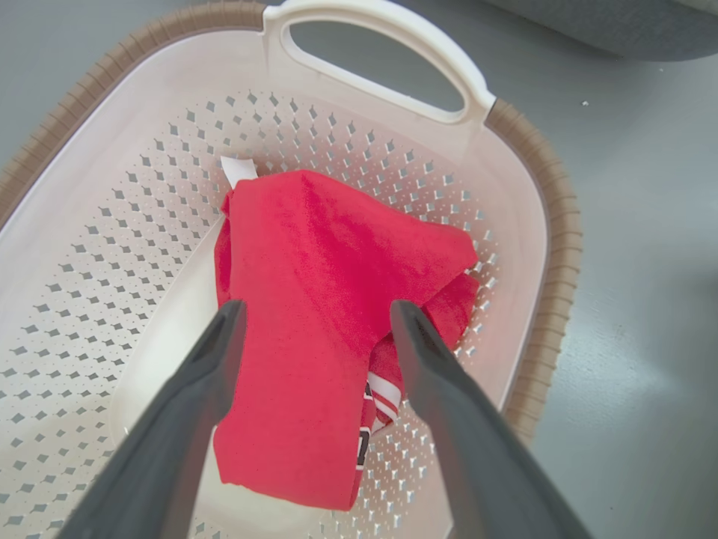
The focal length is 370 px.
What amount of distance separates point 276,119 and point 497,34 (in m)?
0.31

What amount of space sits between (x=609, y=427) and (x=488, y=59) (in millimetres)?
389

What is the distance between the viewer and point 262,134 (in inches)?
10.36

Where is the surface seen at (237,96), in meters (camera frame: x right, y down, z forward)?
(-0.079, -0.113, 0.234)

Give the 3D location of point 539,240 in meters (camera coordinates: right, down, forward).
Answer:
(0.080, -0.013, 0.168)

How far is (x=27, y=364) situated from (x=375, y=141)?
0.867 feet

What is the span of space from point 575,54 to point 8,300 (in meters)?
0.56

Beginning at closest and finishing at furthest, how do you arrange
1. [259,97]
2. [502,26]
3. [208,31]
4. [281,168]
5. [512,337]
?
[512,337], [208,31], [259,97], [281,168], [502,26]

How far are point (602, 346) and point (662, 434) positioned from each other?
3.57 inches

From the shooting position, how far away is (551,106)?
410mm

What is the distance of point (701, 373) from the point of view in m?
0.35

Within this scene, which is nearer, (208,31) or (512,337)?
(512,337)

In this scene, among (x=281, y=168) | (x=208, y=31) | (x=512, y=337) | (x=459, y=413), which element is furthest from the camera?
(x=281, y=168)

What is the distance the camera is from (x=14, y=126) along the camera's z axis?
35.5 cm

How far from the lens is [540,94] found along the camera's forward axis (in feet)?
1.35

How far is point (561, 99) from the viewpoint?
0.41 meters

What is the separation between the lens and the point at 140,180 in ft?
0.78

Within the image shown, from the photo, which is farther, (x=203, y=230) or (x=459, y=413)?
(x=203, y=230)

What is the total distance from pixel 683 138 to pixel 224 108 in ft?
1.58

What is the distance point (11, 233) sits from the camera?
6.85 inches

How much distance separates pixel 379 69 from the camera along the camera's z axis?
407 mm

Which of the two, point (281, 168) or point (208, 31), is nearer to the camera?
point (208, 31)

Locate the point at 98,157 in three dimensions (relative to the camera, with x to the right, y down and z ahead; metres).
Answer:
(-0.155, -0.067, 0.203)
